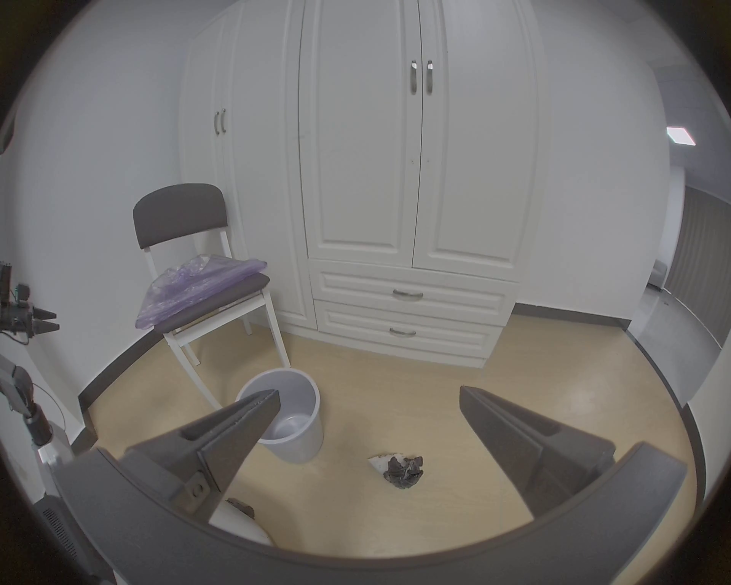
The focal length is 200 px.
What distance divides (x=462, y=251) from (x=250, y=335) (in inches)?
43.17

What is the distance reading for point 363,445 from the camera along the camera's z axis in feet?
1.769

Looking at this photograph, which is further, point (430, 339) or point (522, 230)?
point (430, 339)

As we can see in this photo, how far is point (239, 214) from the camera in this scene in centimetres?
73.9

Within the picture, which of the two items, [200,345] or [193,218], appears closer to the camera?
[193,218]

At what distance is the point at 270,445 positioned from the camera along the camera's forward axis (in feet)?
1.141

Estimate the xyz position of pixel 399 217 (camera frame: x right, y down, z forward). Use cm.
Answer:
(10.9, -23.9, 59.9)

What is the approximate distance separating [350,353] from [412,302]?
399 millimetres

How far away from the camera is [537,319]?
1.132 meters

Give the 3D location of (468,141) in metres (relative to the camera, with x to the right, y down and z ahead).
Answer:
(0.292, -0.430, 0.435)

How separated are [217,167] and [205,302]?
2.117 ft

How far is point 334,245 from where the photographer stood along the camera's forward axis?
702mm

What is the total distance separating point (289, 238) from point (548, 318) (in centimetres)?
175.2

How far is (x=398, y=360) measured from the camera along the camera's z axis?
2.874 ft

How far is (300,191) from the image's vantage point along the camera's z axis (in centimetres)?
63.1

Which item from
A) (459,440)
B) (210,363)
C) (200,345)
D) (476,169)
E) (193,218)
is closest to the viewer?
(476,169)

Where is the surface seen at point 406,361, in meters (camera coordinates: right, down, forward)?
(0.185, 0.312, 0.872)

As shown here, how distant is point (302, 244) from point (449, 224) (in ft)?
1.733

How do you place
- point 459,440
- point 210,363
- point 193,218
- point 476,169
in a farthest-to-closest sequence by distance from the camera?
point 210,363
point 193,218
point 459,440
point 476,169

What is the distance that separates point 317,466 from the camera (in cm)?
47.1

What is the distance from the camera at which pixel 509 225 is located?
512 mm

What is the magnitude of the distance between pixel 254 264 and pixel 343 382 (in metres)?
0.571

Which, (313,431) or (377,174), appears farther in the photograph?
(377,174)
